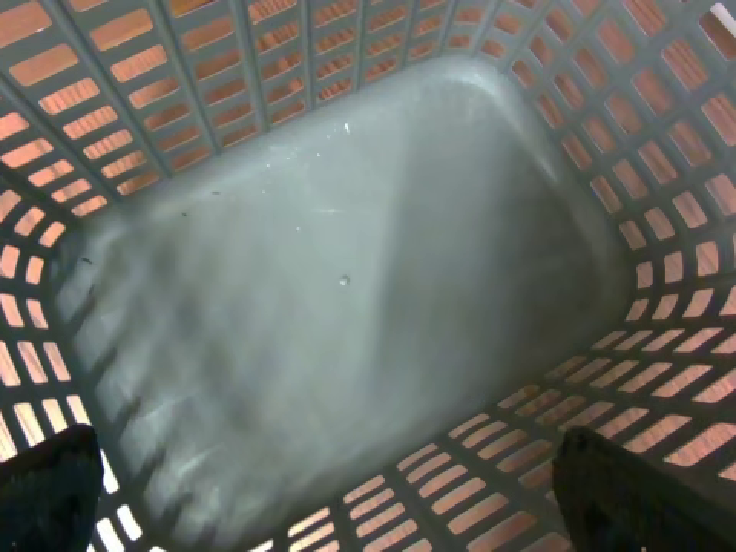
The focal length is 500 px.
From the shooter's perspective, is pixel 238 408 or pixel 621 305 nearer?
pixel 238 408

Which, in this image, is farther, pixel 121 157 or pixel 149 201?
pixel 149 201

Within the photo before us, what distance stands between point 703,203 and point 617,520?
24.9 centimetres

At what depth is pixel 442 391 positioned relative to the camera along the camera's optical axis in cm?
29.9

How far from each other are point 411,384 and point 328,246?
3.81 inches

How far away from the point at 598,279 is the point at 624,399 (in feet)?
0.326

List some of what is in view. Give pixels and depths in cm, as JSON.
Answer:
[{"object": "grey basket", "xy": [322, 262], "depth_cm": 30.5}]

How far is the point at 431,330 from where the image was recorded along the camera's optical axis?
30.5cm

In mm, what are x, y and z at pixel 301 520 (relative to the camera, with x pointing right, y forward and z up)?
(-38, 279, -139)

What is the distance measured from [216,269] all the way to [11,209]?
11.3cm

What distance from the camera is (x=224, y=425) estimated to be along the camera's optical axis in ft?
0.920

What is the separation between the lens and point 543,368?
1.023 feet

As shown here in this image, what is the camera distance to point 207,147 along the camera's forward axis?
0.973 feet

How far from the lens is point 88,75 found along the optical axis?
0.672ft

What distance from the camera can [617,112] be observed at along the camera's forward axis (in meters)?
0.288

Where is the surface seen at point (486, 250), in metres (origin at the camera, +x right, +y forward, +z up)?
(0.073, 0.319, 0.016)

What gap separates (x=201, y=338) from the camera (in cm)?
28.8
